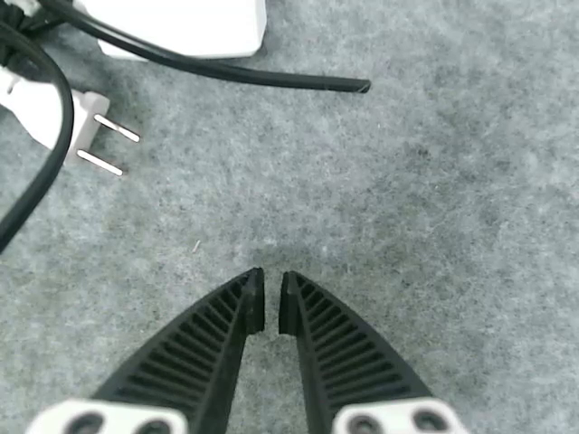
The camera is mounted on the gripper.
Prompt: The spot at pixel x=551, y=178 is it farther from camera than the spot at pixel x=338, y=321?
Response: Yes.

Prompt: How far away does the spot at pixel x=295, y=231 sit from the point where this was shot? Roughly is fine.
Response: 14 cm.

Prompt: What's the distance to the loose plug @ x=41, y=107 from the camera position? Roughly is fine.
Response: Estimated at 12 cm.

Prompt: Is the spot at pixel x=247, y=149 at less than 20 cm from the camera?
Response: Yes.

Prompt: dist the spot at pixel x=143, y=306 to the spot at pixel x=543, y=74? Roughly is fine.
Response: They're about 17 cm apart.

